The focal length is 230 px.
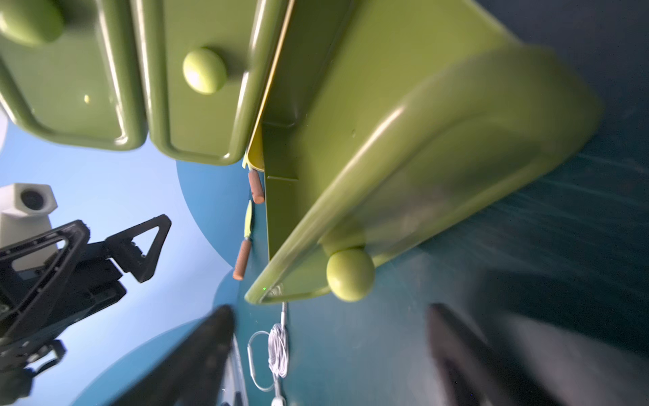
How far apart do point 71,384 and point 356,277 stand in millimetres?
837

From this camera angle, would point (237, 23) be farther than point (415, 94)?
Yes

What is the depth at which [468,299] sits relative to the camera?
98 millimetres

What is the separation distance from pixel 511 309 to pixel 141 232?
349mm

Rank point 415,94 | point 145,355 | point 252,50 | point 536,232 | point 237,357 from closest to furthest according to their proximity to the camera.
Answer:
point 415,94 < point 536,232 < point 252,50 < point 237,357 < point 145,355

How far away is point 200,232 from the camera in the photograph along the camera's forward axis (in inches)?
25.42

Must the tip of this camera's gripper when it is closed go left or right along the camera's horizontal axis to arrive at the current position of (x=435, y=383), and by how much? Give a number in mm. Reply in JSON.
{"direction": "right", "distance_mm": 52}

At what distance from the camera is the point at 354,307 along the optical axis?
0.547 feet

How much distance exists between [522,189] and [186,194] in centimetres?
70.8

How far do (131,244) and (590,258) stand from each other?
379 mm

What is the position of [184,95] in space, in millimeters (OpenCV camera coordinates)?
(-100, -65, 163)

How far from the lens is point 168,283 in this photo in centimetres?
61.2

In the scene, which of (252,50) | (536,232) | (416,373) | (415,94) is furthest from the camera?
(252,50)

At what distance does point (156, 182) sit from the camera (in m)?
0.600

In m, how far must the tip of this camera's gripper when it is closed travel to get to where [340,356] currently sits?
0.104

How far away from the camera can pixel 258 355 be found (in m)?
0.374

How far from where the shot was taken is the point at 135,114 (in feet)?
0.531

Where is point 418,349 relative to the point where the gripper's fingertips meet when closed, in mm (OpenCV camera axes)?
(48, 24, 21)

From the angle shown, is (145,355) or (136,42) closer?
(136,42)

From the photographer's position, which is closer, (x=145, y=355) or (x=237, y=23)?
(x=237, y=23)

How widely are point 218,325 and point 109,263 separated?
27.7 centimetres

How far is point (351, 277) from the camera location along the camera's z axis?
10.2cm

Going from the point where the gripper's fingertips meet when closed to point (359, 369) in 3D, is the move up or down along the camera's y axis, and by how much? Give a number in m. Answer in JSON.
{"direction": "down", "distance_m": 0.061}

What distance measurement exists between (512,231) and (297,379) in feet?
0.806

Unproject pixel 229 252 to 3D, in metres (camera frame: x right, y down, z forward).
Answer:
(-0.281, 0.166, 0.678)

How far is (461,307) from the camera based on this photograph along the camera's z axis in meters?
0.100

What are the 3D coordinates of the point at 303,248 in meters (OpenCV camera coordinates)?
(-0.009, 0.023, 0.100)
